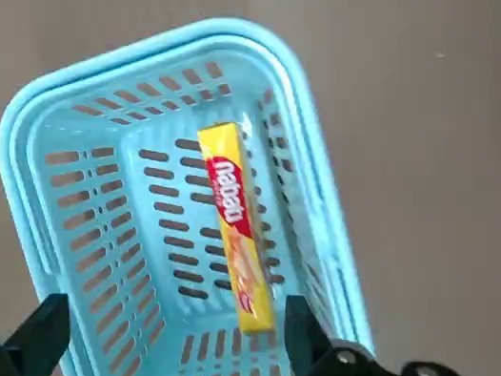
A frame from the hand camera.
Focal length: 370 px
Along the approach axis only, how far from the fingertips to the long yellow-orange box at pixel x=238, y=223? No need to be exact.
0.19 m

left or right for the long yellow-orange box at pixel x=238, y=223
right

